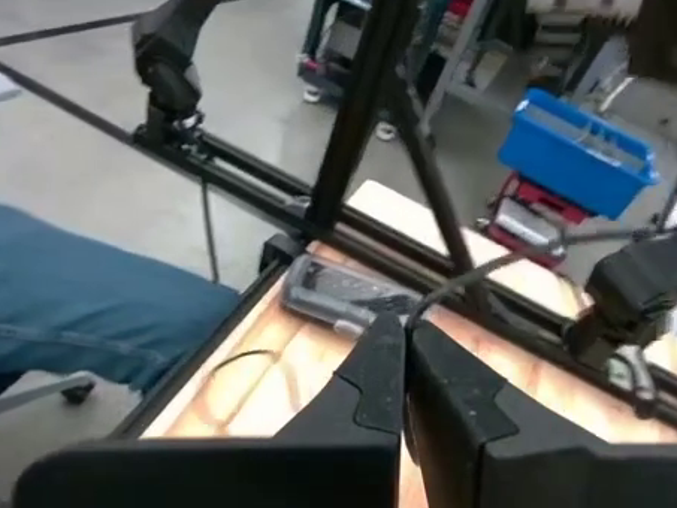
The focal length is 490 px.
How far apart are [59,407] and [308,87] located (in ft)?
6.317

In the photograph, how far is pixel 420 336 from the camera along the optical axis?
9.2cm

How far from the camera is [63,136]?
1.764 m

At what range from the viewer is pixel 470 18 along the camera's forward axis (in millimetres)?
2036

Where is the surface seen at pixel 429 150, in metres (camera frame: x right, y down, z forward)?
(0.096, -0.108, 0.500)

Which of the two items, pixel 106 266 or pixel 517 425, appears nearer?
pixel 517 425

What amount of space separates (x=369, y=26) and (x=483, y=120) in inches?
109.76

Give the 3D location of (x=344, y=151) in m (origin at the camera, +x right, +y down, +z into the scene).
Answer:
(0.007, -0.112, 0.528)

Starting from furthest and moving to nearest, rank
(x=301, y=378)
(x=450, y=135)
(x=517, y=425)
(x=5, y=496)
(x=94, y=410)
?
(x=450, y=135)
(x=94, y=410)
(x=5, y=496)
(x=301, y=378)
(x=517, y=425)

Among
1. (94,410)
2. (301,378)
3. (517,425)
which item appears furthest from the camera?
(94,410)

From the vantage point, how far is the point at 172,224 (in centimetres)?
159.8

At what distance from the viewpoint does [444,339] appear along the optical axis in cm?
9.0

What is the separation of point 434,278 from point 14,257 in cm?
50.7

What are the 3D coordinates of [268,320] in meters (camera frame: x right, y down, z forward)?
(-0.072, 0.069, 0.503)

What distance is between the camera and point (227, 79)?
243.4 cm

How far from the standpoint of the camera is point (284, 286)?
512 mm

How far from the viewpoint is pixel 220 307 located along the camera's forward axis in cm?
60.2

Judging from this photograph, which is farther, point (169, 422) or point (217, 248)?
point (217, 248)

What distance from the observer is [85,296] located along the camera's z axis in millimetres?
582

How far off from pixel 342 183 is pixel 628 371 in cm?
40.3

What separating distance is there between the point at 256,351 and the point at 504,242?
174.1 centimetres

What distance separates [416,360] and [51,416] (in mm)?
1201

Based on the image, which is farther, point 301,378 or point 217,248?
point 217,248
